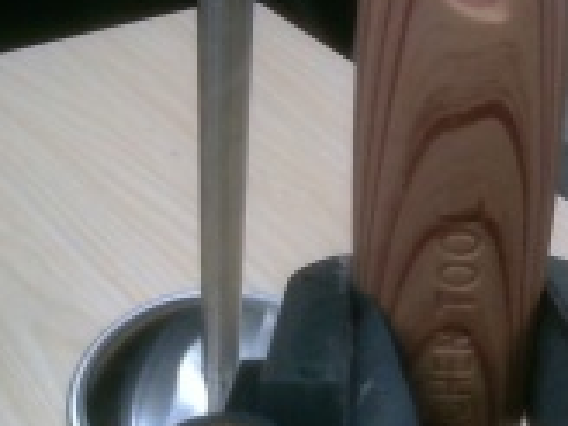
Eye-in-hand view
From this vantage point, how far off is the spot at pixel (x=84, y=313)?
42.9 centimetres.
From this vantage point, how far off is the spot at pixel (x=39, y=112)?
57.3 centimetres.
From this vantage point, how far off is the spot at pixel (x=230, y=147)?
30.0 centimetres.
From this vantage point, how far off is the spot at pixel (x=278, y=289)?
44.9 centimetres.
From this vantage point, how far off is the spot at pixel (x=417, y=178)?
8.6 centimetres.
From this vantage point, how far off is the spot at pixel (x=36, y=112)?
57.2 centimetres.
